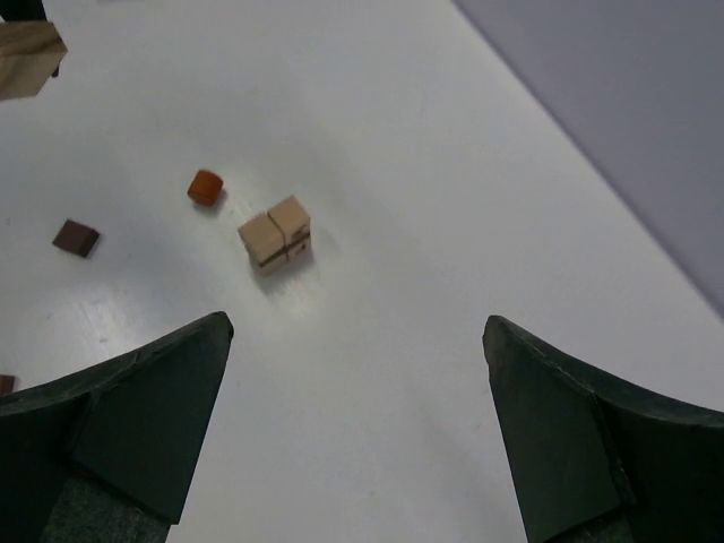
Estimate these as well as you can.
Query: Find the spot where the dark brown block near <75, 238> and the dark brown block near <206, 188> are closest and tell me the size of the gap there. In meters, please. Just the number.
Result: 0.10
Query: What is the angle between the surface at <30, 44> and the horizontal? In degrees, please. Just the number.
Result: 9
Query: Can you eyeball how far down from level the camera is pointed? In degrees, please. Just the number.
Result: 71
